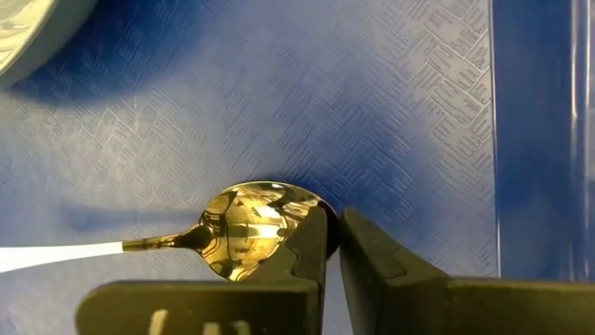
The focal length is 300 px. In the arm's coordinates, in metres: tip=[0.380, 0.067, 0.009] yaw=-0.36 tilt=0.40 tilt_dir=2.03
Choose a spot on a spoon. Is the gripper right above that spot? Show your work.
Spoon: at (253, 215)
Spot straight below the gripper: (332, 217)
Offset right in the picture ≈ -0.029 m
Offset up in the picture ≈ 0.000 m
Picture right, in the arm's axes = (cos(yaw), sin(yaw)) = (cos(-0.36), sin(-0.36)) = (0.936, -0.352)
Picture up, in the arm's axes = (-sin(yaw), cos(yaw)) = (0.352, 0.936)
Move = offset right · picture right + offset up · picture up = -0.029 · (0.936, -0.352) + 0.000 · (0.352, 0.936) = (-0.027, 0.010) m
Target = tip + move = (0.380, 0.067) + (-0.027, 0.010) = (0.353, 0.077) m
Distance to move = √((-0.027)² + 0.010²) = 0.029 m
Lined up (within 0.02 m)? 0.029 ≥ 0.02, so no
